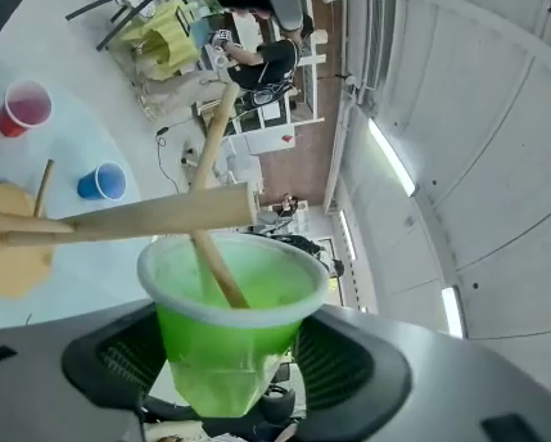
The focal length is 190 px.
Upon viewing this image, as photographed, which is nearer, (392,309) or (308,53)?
(308,53)

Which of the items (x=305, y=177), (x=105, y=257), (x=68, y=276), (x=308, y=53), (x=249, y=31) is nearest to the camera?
(x=68, y=276)

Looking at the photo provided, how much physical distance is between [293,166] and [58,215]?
4972 millimetres

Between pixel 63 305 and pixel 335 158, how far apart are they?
4869 millimetres

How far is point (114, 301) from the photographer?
313mm

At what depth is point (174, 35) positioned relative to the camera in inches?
33.57

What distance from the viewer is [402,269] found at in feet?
9.749

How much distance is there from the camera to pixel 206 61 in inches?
74.20

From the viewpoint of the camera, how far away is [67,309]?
200 millimetres

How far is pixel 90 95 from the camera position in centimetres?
75.7

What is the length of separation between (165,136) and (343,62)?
3.030 m

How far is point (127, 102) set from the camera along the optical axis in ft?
3.739

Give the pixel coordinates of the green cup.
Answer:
[229,316]

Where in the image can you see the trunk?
[131,217]

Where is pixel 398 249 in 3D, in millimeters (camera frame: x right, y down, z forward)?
(2013, 481, 3054)

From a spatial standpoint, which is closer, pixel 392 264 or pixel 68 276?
pixel 68 276

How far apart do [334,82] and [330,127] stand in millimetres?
1015

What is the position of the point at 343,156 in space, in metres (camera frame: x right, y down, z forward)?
(1.787, -1.624, 4.874)

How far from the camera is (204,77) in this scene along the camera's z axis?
1.356 m
